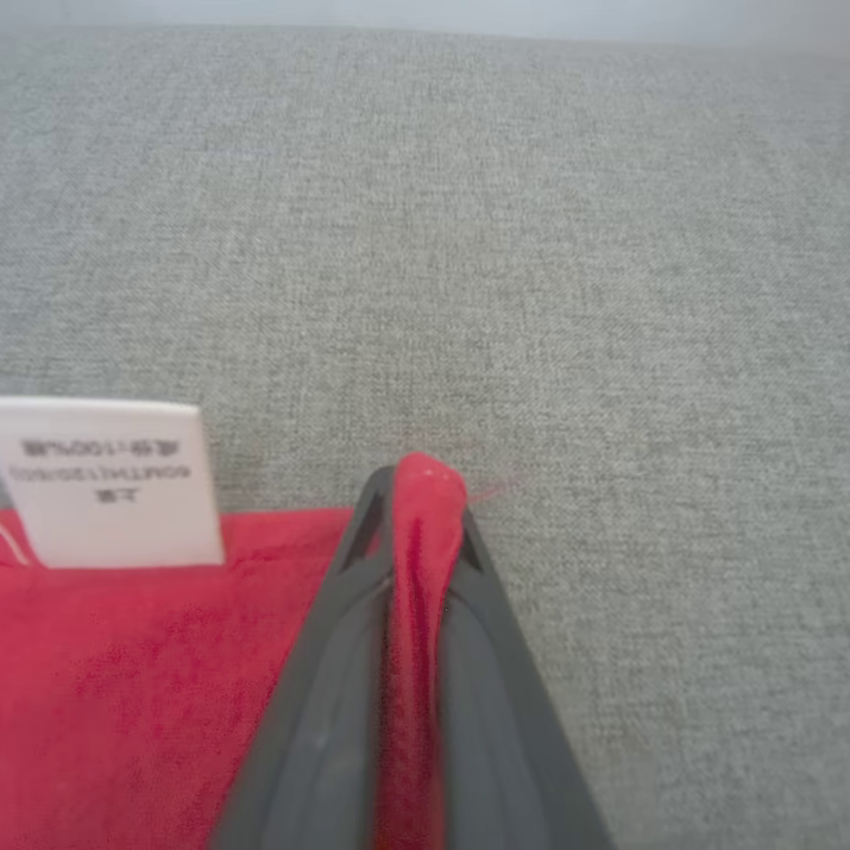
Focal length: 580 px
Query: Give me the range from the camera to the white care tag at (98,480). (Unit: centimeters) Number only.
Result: 7.7
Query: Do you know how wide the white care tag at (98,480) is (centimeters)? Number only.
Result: 2.7
